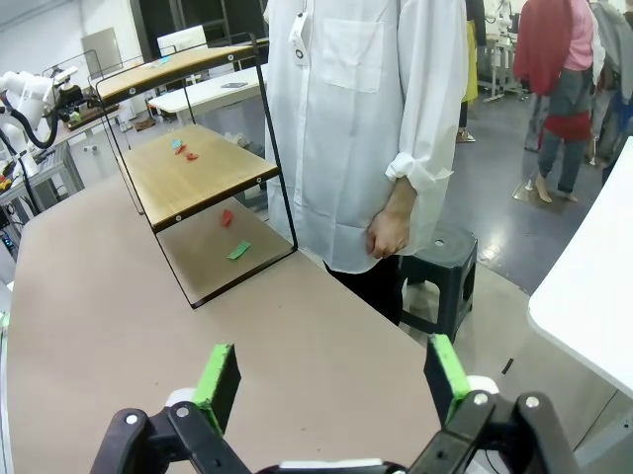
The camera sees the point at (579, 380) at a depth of 106 centimeters.
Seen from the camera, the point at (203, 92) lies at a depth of 190 centimeters.
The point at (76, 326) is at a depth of 53 centimeters.
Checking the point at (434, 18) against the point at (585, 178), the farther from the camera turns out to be the point at (585, 178).
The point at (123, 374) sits 44 centimeters from the camera.
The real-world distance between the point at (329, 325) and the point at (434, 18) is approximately 52 centimeters.
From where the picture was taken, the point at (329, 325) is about 48 centimeters away.
